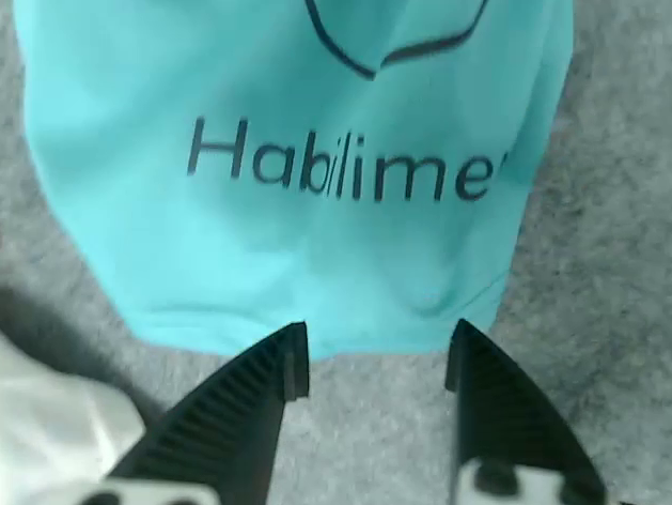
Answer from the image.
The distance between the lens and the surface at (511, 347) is 188 millimeters.
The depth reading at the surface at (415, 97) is 161 millimeters.
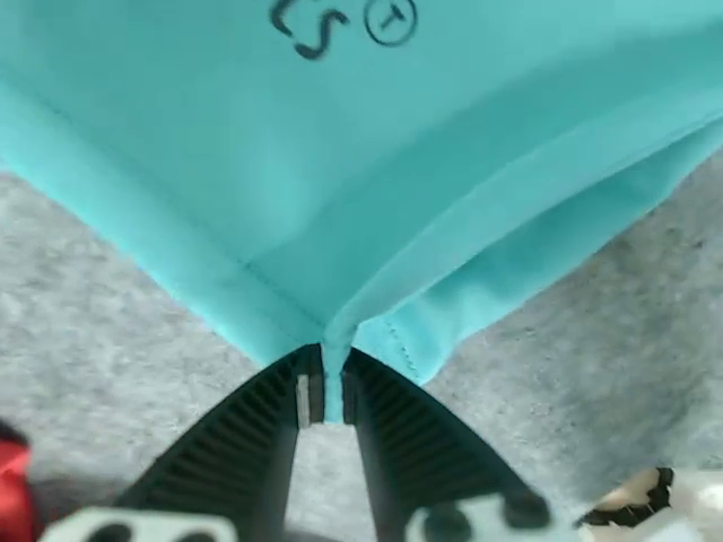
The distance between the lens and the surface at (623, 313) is 176 millimeters.
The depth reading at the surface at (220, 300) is 128 millimeters.
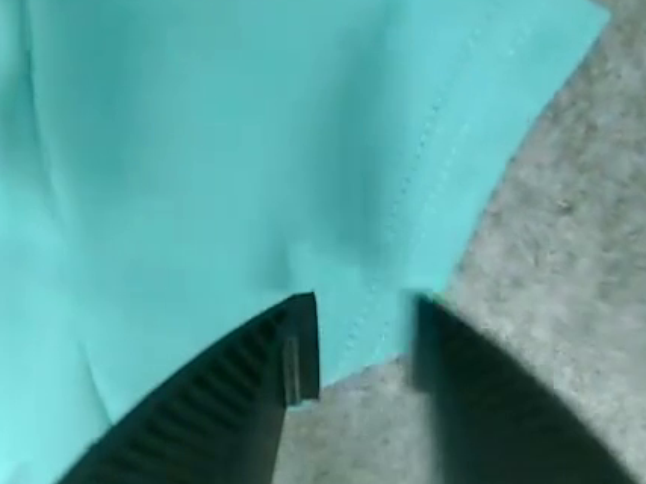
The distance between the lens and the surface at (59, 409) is 151 millimeters.
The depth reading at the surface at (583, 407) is 173 millimeters.
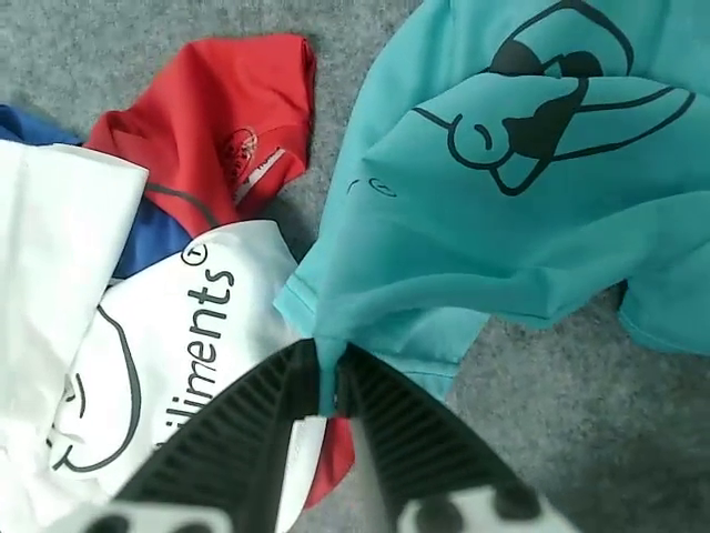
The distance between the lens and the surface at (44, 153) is 197 millimeters.
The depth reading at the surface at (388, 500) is 81 millimeters.
